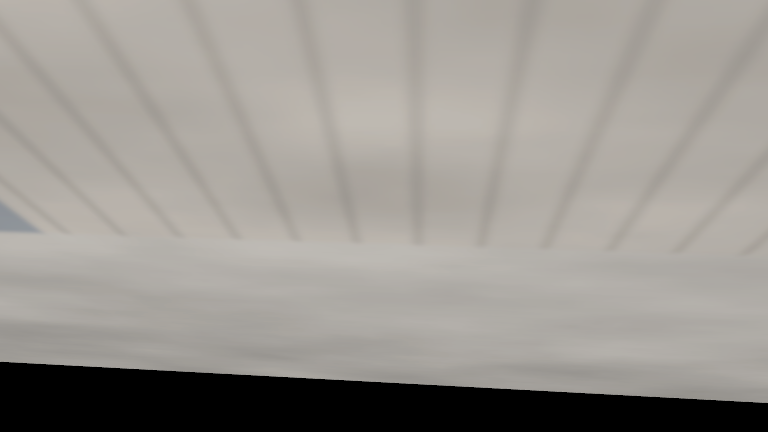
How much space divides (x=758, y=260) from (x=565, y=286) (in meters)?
0.416

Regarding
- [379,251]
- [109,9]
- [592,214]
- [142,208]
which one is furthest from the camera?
[379,251]

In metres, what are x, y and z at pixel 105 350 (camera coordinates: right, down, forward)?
(-1.185, 0.572, 2.335)

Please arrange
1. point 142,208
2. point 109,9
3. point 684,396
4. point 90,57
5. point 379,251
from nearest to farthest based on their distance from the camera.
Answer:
point 109,9
point 90,57
point 142,208
point 379,251
point 684,396

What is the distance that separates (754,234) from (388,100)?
81.5 cm

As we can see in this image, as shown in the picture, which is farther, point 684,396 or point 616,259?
point 684,396

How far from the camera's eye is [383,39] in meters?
0.716

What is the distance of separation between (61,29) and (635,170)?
901mm

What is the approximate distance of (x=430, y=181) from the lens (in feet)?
3.305

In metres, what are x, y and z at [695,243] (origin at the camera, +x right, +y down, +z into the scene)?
(0.653, 0.058, 1.150)

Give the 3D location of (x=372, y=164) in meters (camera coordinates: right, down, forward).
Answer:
(-0.020, -0.091, 0.971)

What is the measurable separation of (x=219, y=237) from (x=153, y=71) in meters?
0.547

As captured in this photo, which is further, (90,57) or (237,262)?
(237,262)

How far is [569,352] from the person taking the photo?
6.260 ft

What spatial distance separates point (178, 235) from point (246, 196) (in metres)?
0.286

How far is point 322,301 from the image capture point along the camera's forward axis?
1.616m

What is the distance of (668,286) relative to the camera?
1.354 metres

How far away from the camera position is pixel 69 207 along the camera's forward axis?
1.194m

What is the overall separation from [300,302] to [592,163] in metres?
0.993

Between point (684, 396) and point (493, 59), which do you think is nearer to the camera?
point (493, 59)

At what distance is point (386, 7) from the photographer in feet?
2.201

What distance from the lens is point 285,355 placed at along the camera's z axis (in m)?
2.207

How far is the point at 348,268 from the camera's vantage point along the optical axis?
1387mm
